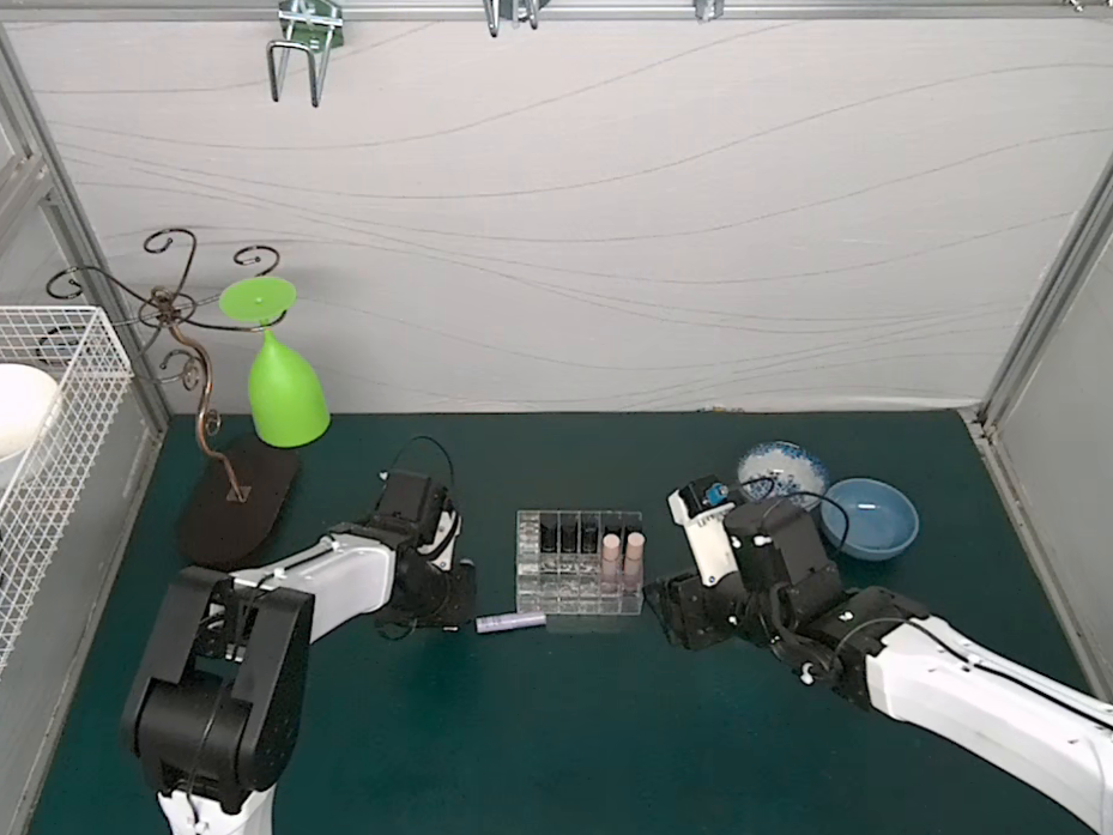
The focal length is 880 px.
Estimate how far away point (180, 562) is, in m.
1.079
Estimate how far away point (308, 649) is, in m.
0.566
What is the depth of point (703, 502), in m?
0.772
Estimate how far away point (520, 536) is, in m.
1.038
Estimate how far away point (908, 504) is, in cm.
109.1
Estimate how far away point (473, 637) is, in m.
0.999
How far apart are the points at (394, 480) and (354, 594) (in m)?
0.194
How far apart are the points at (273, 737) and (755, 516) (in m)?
0.386
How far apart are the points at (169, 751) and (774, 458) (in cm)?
82.5
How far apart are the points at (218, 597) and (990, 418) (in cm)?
111.8
